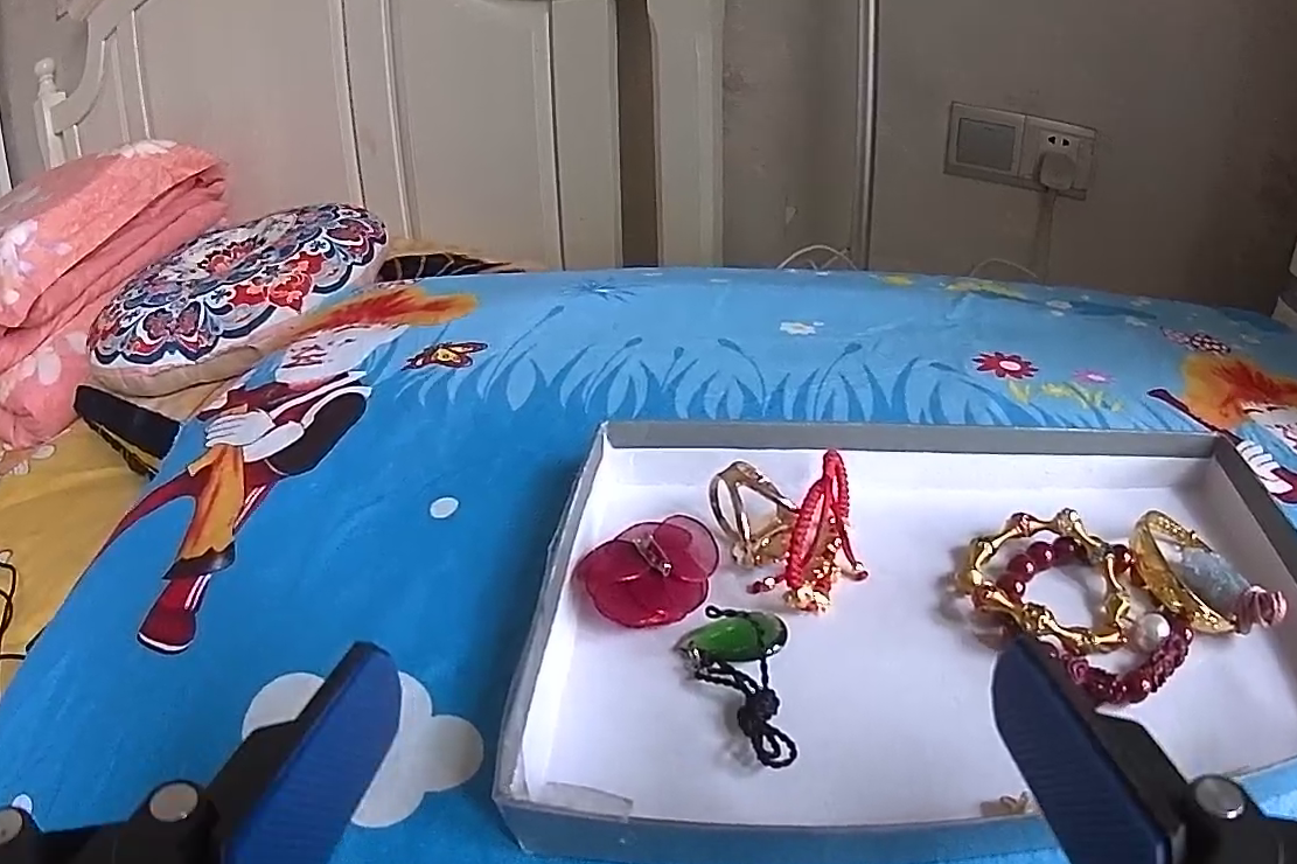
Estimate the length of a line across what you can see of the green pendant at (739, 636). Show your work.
Actual size ≈ 3.2 cm
Opposite edges: (689, 632), (785, 640)
Apparent size = √((785 − 689)² + (640 − 632)²) = 96 px
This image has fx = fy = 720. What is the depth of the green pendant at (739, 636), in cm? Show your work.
Distance from the camera = focal length × actual size ÷ apparent size = 720 × 3.2 ÷ 96 = 24.0 cm
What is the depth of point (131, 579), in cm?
25.1
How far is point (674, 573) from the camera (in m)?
0.233
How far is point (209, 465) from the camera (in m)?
0.319
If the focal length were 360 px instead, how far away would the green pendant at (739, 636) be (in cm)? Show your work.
Distance from the camera = focal length × actual size ÷ apparent size = 360 × 3.2 ÷ 96 = 12.0 cm
